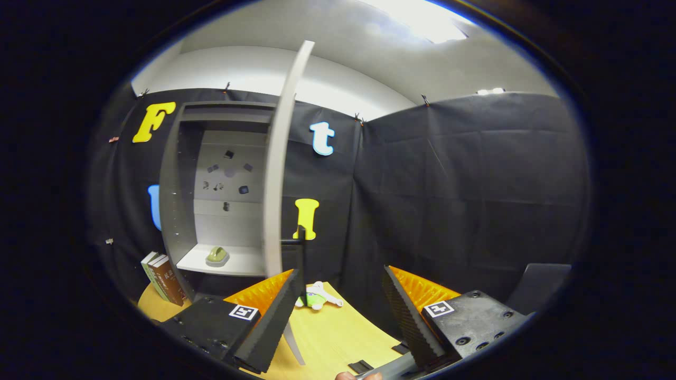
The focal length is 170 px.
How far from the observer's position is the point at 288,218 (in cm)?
112.5

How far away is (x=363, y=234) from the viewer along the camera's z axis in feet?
3.995

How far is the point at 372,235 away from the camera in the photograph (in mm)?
1135

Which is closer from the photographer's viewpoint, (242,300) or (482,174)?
(242,300)

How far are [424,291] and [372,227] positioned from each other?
3.533 ft

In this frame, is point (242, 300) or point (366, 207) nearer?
point (242, 300)

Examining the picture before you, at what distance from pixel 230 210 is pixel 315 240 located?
27.68 inches

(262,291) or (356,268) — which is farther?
(356,268)

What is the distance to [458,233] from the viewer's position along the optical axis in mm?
645

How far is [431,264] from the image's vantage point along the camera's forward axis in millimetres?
732

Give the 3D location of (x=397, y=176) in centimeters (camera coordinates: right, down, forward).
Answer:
(33.1, -14.3, 98.9)

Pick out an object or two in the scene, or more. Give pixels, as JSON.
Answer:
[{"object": "dark handle", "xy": [298, 240]}, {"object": "yellow wooden table", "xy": [338, 337]}, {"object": "grey cabinet", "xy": [182, 200]}]

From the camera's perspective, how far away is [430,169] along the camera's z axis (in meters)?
0.800

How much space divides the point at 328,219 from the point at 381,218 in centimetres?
39.6

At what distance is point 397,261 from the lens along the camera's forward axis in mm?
928

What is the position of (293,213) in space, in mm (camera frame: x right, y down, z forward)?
(-332, 129, 1138)

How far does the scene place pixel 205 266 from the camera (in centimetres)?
40.8

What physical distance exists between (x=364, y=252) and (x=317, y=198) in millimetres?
563
